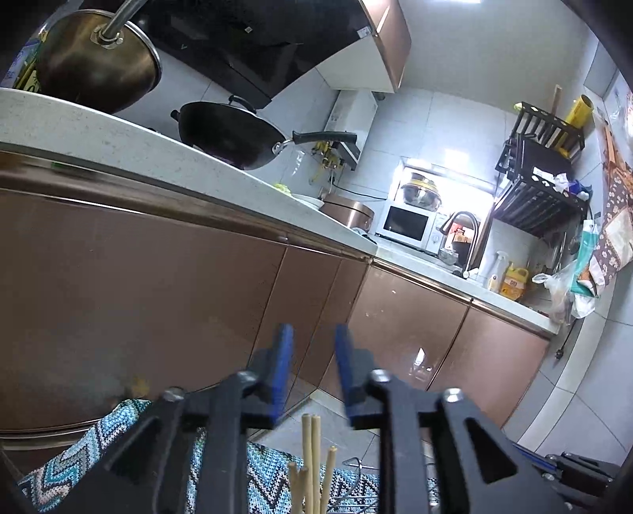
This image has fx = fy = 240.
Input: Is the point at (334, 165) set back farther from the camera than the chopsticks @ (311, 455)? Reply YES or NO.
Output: YES.
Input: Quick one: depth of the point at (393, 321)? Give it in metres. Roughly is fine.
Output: 0.93
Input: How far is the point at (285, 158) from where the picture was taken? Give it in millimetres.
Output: 1156
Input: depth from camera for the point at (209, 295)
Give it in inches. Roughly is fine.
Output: 13
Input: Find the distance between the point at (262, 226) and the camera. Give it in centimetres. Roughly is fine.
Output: 38
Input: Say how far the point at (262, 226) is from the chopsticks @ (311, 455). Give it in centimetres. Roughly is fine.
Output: 33
